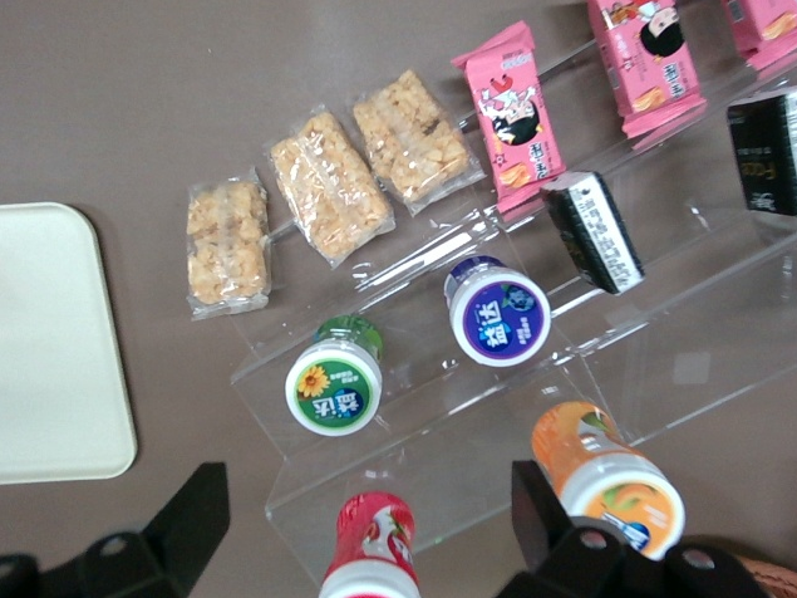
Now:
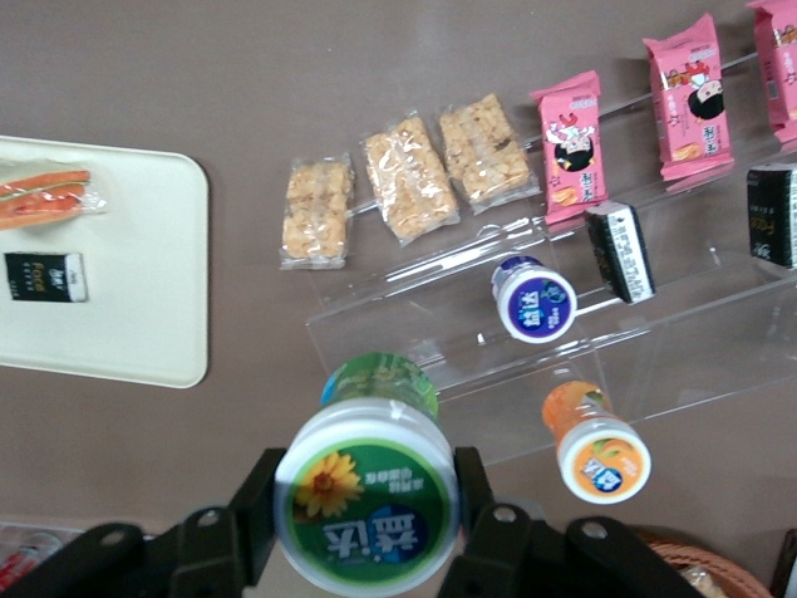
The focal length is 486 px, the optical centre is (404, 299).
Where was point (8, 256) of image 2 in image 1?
out of view
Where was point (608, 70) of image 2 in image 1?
[540, 21]
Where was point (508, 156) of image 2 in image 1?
[440, 139]
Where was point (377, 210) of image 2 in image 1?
[298, 230]
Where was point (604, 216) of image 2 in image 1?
[565, 191]
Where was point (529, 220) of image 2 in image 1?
[479, 212]
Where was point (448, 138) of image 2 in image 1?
[366, 131]
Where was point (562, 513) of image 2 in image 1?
hidden
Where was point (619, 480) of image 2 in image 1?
[646, 536]
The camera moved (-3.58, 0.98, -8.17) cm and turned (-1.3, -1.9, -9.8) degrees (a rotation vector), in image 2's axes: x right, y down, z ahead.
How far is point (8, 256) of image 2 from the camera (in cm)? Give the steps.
In image 1: out of view, so can't triangulate
Estimated depth ≈ 52.7 cm
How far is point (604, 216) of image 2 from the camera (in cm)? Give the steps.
In image 1: (565, 191)
Lens distortion: small
Without the rotation = (565, 191) rotated by (1.3, 1.9, 9.8) degrees = (601, 209)
Shift in y = 209 − 216 = -7 px, too small to triangulate
Estimated depth ≈ 35.9 cm
